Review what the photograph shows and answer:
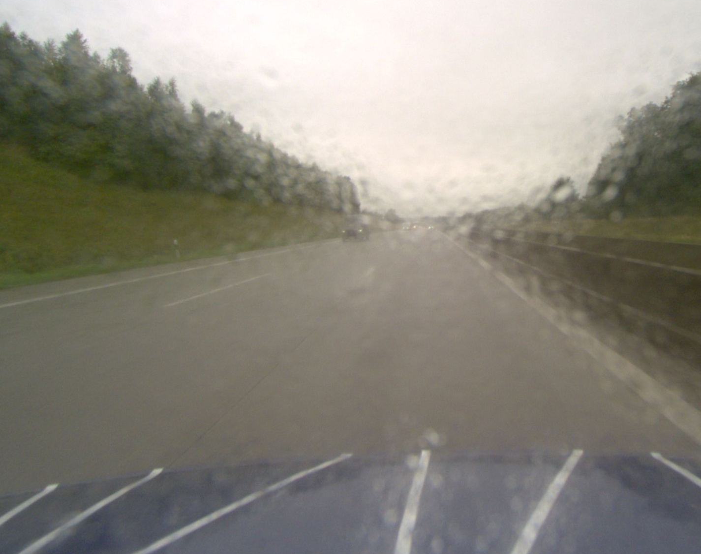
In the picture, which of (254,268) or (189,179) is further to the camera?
(189,179)

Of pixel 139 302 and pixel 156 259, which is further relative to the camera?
pixel 156 259

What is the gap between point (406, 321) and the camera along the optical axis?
7667 millimetres

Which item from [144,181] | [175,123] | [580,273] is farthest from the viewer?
[175,123]

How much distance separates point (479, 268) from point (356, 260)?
686 cm

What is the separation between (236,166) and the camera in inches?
2231

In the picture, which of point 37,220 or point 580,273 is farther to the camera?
point 37,220

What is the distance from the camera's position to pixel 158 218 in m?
34.4

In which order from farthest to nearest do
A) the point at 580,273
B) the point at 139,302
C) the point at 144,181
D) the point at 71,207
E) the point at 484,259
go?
1. the point at 144,181
2. the point at 71,207
3. the point at 484,259
4. the point at 139,302
5. the point at 580,273

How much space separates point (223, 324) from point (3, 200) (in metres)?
22.7

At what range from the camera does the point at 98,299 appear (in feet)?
41.1

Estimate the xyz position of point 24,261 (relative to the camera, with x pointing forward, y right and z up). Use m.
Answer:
(19.77, -12.15, 0.78)

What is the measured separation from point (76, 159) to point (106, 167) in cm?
180

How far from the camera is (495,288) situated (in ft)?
35.0

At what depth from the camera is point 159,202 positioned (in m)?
38.0

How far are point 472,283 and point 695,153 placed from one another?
6692cm

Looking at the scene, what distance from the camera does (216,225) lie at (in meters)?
41.0

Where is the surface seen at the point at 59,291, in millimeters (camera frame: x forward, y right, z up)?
(14603, -8037, -288)

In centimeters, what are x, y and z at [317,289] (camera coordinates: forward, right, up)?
(1201, -71, -26)

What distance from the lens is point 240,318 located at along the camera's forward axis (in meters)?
8.77

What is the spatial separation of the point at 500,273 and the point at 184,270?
12.6 metres

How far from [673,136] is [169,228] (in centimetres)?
7036

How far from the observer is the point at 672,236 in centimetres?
4134
